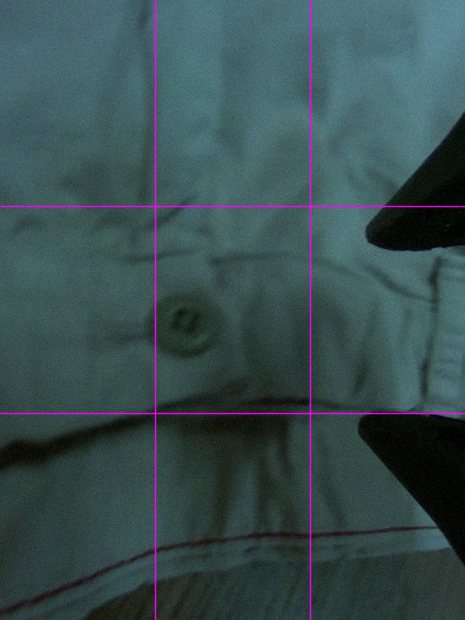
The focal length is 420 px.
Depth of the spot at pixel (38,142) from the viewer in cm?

11.9 centimetres

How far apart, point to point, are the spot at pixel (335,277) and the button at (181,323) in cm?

5.7 centimetres

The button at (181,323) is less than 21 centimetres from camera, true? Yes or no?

yes

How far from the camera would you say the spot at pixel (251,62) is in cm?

16.3 centimetres

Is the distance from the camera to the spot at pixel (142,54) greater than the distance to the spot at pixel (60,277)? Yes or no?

yes

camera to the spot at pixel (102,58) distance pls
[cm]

13.6 centimetres

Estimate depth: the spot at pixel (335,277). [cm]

14.3 centimetres

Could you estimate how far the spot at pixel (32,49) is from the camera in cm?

12.7 centimetres

